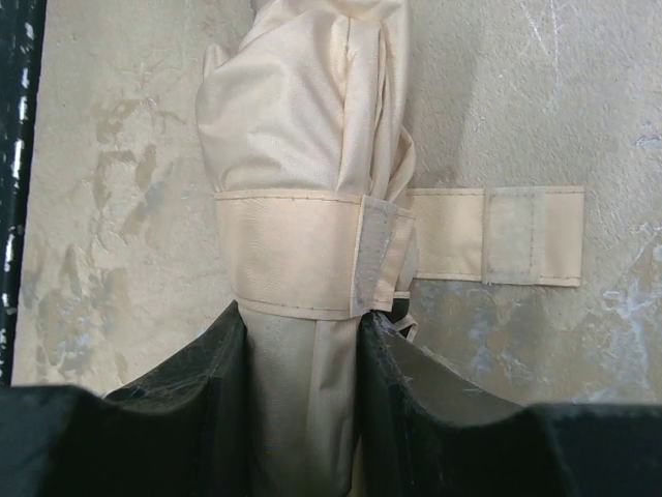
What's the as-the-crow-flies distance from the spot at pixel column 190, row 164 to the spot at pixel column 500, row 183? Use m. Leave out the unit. 0.114
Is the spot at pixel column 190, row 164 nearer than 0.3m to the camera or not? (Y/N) Y
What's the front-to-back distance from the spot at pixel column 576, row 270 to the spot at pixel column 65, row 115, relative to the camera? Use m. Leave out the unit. 0.060
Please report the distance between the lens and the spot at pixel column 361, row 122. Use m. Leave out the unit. 0.104
